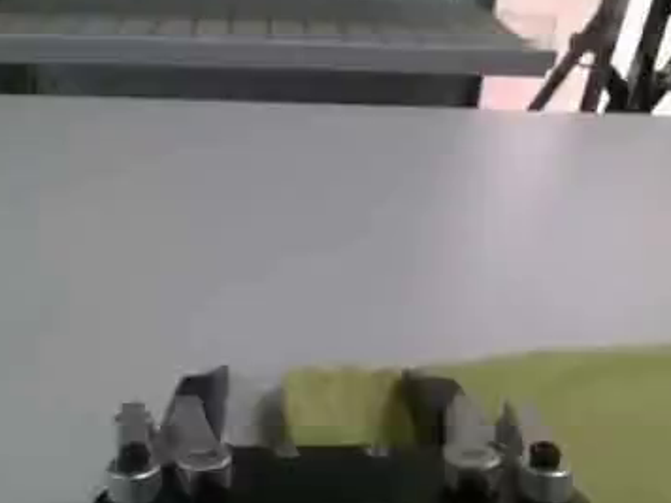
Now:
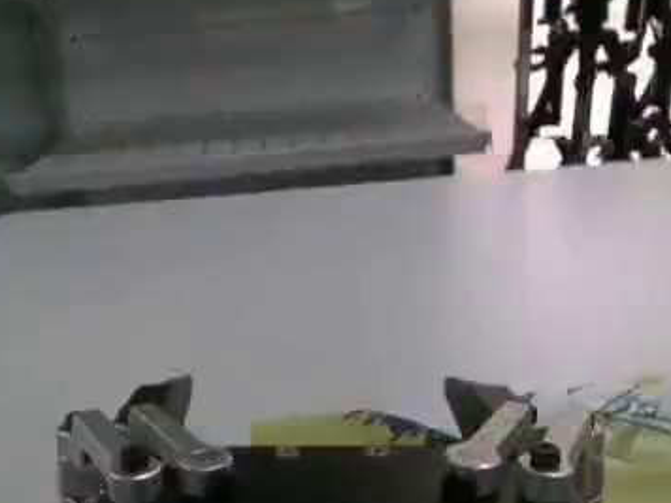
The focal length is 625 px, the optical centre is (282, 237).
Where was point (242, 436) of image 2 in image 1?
out of view
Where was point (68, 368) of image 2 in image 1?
out of view
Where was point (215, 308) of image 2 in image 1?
[265, 327]
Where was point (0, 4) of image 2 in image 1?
out of view
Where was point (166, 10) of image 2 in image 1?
out of view
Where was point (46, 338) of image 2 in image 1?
out of view
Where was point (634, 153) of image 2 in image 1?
out of view
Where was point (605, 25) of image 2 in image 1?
out of view
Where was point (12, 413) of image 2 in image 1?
out of view
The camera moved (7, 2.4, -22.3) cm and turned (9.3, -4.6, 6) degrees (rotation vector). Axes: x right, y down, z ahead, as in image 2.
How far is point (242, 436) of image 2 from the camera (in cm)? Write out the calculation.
In image 1: out of view, so can't triangulate
Depth by eye: about 33.1 cm
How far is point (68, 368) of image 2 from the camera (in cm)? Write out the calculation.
In image 1: out of view, so can't triangulate
Depth by eye: about 40.8 cm
